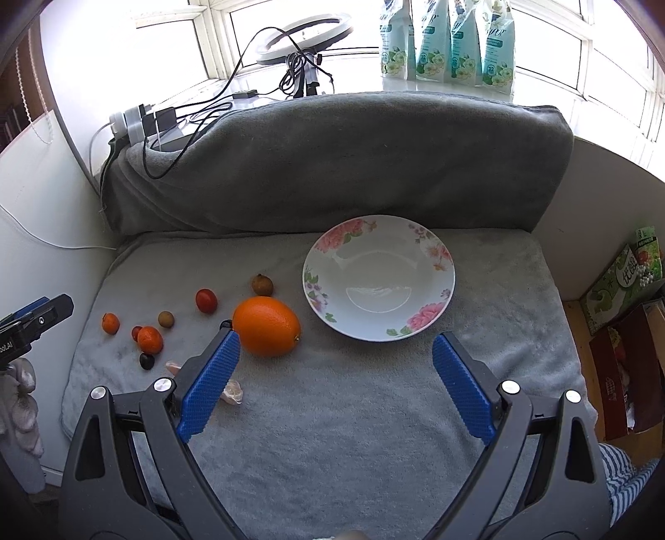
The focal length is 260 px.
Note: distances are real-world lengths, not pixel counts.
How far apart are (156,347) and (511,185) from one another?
1.755 feet

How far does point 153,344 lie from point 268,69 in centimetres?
96.3

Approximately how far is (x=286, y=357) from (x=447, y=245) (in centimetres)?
26.2

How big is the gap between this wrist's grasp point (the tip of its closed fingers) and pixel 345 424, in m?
0.15

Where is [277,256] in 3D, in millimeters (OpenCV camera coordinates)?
(-83, -7, 369)

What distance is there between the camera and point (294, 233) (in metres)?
0.40

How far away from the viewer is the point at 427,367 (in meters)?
0.24

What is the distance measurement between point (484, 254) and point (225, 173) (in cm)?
37.2

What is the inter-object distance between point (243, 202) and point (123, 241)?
1.174 feet

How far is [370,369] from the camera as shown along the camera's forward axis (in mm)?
250

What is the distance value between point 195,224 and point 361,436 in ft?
1.35

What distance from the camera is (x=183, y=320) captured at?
0.32 metres

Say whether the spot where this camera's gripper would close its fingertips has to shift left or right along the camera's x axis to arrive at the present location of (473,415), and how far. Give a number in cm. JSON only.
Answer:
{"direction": "right", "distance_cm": 4.7}

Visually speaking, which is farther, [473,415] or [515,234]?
[515,234]

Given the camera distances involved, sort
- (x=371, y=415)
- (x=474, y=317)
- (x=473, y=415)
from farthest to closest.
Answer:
1. (x=474, y=317)
2. (x=371, y=415)
3. (x=473, y=415)

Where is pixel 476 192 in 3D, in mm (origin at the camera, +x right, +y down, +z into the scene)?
(193, -94, 301)

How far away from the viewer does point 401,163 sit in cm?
28.8

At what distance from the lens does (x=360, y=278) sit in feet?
1.06

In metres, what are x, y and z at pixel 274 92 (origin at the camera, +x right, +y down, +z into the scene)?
(-0.097, -0.278, 0.345)

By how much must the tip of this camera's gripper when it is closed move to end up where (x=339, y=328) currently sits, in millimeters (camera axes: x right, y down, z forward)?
(4, 31, 125)

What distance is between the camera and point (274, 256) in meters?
0.37

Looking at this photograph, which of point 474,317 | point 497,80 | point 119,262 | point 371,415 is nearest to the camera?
point 371,415

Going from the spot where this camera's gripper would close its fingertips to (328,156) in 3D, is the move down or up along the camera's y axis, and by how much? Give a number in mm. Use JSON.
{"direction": "up", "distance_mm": 164}

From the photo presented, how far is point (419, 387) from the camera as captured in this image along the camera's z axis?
0.23 metres

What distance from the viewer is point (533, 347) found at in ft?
0.74

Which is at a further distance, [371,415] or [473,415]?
[371,415]

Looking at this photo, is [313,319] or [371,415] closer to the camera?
[371,415]
